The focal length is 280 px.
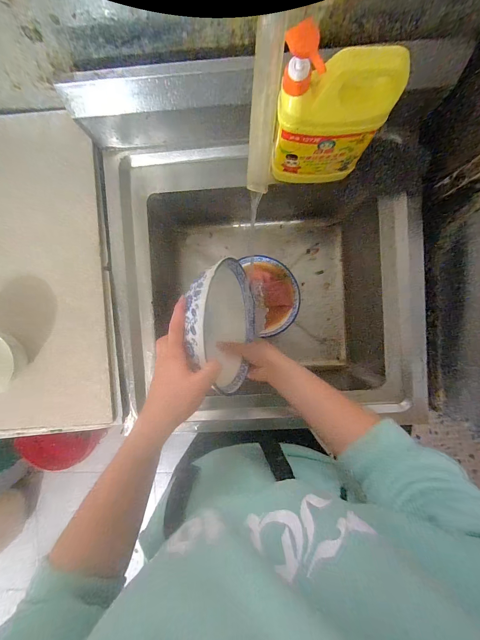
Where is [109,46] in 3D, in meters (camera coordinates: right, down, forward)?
(-0.192, -0.403, 0.407)

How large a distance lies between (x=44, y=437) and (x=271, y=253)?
1.010 meters

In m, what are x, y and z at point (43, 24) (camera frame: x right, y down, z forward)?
(-0.266, -0.401, 0.376)

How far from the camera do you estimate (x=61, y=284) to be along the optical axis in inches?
20.97

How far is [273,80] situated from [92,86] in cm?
34.5

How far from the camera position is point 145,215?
55.1 centimetres

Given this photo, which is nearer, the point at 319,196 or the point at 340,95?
the point at 340,95

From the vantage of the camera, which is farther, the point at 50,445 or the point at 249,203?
the point at 50,445

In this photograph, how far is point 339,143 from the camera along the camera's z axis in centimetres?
40.7

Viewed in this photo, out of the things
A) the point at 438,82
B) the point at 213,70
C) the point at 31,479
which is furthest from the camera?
the point at 31,479

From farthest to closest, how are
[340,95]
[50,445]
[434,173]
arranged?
[50,445]
[434,173]
[340,95]

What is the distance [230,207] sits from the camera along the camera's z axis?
716 mm

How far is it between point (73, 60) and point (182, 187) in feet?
0.754

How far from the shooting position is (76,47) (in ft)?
1.338

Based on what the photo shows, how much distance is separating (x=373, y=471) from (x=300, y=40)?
19.10 inches

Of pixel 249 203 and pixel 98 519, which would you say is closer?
pixel 98 519

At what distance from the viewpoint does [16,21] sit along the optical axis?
0.373m

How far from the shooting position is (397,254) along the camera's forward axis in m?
0.525

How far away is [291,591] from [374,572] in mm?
61

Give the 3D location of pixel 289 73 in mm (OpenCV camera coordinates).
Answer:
(58, -289, 324)

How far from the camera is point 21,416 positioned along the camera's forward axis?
1.723 ft

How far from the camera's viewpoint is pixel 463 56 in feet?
1.367

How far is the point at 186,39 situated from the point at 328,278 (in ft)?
1.816
